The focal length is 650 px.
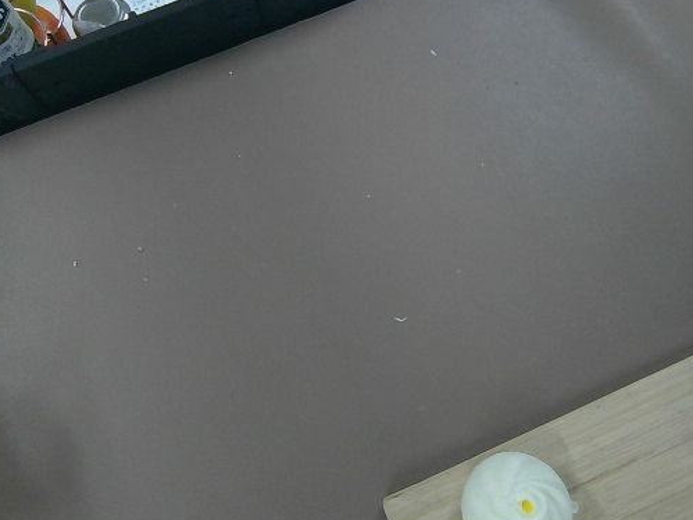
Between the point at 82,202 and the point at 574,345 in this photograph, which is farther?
the point at 82,202

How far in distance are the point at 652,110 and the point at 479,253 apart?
0.176 metres

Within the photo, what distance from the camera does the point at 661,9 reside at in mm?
507

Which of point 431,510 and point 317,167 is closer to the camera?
point 431,510

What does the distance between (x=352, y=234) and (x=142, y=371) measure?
0.168m

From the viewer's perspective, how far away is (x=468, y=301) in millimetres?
432

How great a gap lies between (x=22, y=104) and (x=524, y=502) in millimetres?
443

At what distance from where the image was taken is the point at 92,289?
17.88 inches

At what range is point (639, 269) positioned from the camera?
431 millimetres

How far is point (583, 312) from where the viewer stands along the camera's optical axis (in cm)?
42.3

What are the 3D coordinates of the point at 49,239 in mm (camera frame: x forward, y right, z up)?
(471, -214, 15)

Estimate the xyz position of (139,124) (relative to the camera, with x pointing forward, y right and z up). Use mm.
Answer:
(502, -160, 105)

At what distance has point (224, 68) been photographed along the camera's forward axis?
51.6cm

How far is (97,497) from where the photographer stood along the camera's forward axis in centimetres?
40.3

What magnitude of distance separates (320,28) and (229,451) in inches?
13.10

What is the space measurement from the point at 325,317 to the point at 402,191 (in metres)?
0.108

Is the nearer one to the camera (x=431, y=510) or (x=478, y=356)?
(x=431, y=510)

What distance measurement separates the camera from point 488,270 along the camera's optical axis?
0.439 m

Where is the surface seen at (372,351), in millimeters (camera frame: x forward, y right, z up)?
(424, 17, -60)

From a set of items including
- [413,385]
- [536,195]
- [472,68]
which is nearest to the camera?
[413,385]

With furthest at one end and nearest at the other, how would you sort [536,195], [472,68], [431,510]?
[472,68], [536,195], [431,510]

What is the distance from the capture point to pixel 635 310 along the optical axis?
0.421 meters

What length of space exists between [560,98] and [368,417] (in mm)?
277
